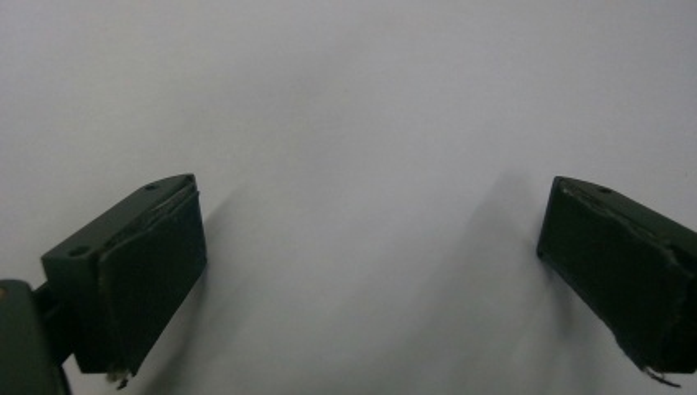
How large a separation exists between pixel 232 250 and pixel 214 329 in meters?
0.024

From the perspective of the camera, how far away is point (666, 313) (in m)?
0.063

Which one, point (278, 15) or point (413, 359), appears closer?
point (413, 359)

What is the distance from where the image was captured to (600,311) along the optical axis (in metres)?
0.077

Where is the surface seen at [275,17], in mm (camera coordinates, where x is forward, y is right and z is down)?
(152, -31, -77)

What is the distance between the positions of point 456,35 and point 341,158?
0.077 metres

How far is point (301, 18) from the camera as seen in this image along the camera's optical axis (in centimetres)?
15.2

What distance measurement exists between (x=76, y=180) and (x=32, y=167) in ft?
0.055

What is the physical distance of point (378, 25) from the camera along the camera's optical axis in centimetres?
15.2

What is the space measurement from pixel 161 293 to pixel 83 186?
7.2 centimetres

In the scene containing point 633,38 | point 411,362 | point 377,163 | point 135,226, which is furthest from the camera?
point 633,38

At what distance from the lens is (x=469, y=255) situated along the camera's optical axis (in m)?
0.115

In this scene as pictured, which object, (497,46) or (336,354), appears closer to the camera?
(336,354)

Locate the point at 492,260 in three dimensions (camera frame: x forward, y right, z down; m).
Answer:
(0.115, 0.047, 0.021)

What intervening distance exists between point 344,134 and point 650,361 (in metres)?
0.102

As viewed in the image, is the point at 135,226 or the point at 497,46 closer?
the point at 135,226

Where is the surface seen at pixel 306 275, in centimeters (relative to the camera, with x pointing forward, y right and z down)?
(11.2, -1.3, 2.5)

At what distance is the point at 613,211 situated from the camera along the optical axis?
74mm

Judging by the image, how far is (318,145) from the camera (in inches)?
5.09

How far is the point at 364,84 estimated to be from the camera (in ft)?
0.460

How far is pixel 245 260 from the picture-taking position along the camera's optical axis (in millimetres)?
113

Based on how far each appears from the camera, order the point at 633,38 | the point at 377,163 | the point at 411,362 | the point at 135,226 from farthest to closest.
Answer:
the point at 633,38, the point at 377,163, the point at 411,362, the point at 135,226

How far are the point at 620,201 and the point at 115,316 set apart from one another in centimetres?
10.4
